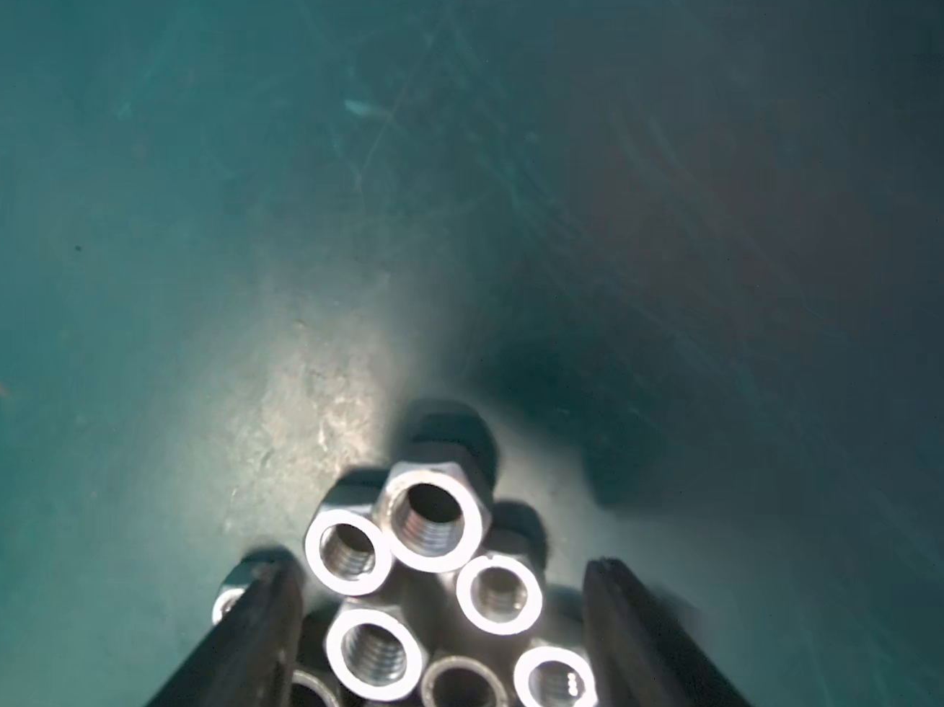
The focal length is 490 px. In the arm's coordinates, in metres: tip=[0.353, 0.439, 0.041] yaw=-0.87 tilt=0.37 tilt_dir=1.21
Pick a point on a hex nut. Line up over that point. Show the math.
Hex nut: pixel (433, 504)
Spot straight below the gripper: (442, 571)
Offset right in the picture ≈ -0.003 m
Offset up in the picture ≈ 0.012 m
Picture right, in the arm's axes = (cos(yaw), sin(yaw)) = (cos(-0.87), sin(-0.87)) = (0.645, -0.764)
Picture up, in the arm's axes = (-sin(yaw), cos(yaw)) = (0.764, 0.645)
Move = offset right · picture right + offset up · picture up = -0.003 · (0.645, -0.764) + 0.012 · (0.764, 0.645) = (0.007, 0.010) m
New position = tip + move = (0.353, 0.439) + (0.007, 0.010) = (0.360, 0.449) m
Length of the move = √(0.007² + 0.010²) = 0.012 m
Lined up before the move (within 0.02 m)? 0.012 < 0.02, so yes
